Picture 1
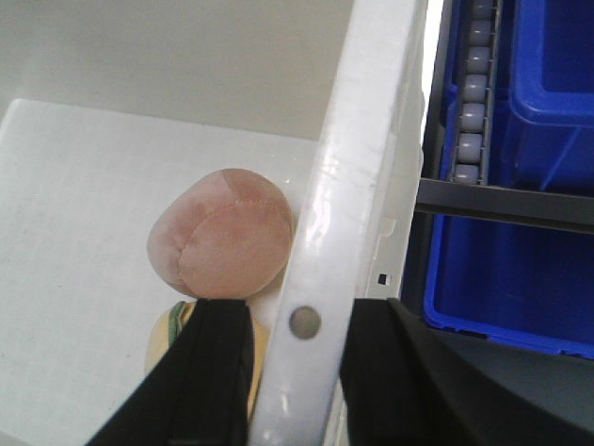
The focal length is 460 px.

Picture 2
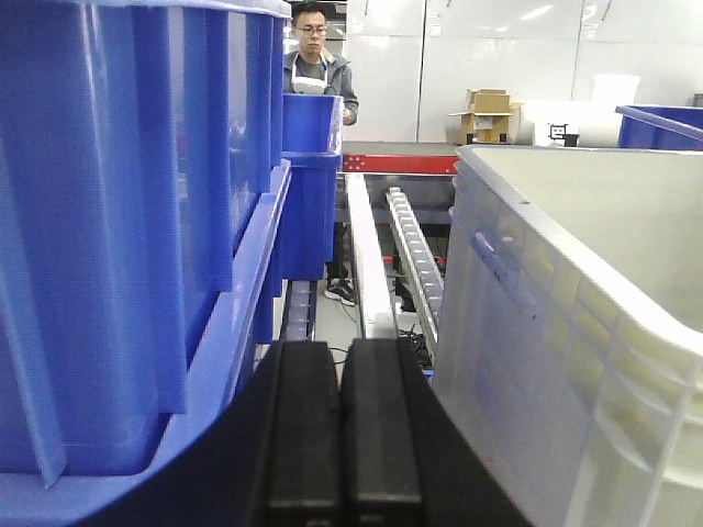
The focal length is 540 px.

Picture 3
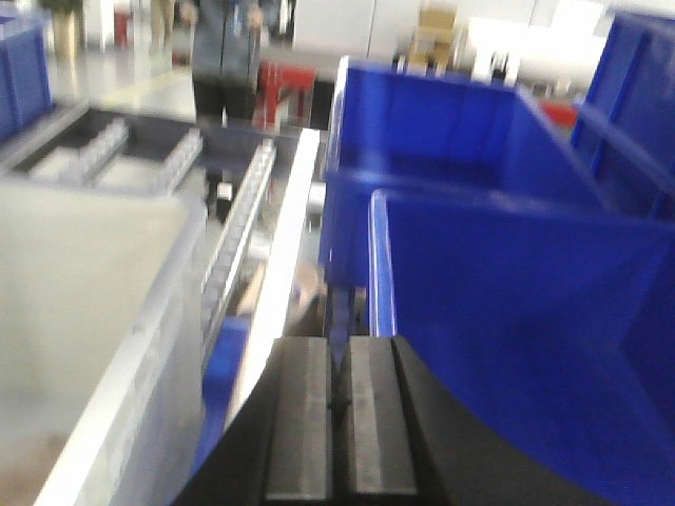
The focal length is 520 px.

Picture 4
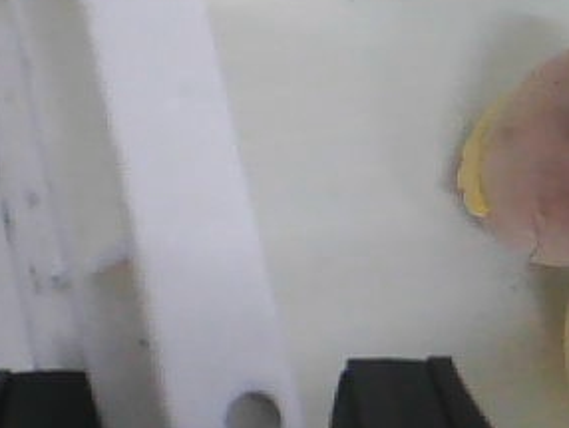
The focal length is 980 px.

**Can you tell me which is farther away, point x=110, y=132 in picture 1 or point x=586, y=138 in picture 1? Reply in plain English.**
Point x=110, y=132 in picture 1 is farther.

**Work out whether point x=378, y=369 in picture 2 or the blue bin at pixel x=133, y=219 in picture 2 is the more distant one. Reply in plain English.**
the blue bin at pixel x=133, y=219 in picture 2

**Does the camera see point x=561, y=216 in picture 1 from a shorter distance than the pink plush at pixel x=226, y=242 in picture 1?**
no

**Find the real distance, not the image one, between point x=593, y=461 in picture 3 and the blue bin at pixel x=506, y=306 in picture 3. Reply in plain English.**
Straight line: 18.3 cm.

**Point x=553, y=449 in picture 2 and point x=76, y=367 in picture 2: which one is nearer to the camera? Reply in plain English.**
Looks like point x=76, y=367 in picture 2.

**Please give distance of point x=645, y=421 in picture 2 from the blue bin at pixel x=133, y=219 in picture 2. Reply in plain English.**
Straight line: 18.6 cm.

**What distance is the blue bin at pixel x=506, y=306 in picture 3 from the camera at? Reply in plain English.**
It's about 61.9 cm away.

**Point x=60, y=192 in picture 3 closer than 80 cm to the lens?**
yes

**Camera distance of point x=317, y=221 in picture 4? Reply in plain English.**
The camera is 37.0 cm from point x=317, y=221 in picture 4.

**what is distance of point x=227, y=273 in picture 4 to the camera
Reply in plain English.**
Its depth is about 9.7 cm.

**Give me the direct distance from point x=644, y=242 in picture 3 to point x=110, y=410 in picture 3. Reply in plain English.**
It's about 55.9 cm.

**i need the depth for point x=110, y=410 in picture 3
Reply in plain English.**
It's roughly 24.6 cm from the lens.

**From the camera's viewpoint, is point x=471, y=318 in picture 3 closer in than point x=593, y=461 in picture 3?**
no

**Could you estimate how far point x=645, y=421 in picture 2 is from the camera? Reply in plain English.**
It's about 17.8 cm away.

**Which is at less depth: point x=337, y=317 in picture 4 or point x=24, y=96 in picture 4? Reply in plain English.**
Point x=24, y=96 in picture 4 is closer to the camera.

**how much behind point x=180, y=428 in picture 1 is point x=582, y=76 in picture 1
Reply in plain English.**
Roughly 44.3 cm.

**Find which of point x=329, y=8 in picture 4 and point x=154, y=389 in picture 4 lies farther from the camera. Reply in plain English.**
Point x=329, y=8 in picture 4, it's more distant.

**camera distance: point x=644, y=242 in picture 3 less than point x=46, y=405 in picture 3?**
no

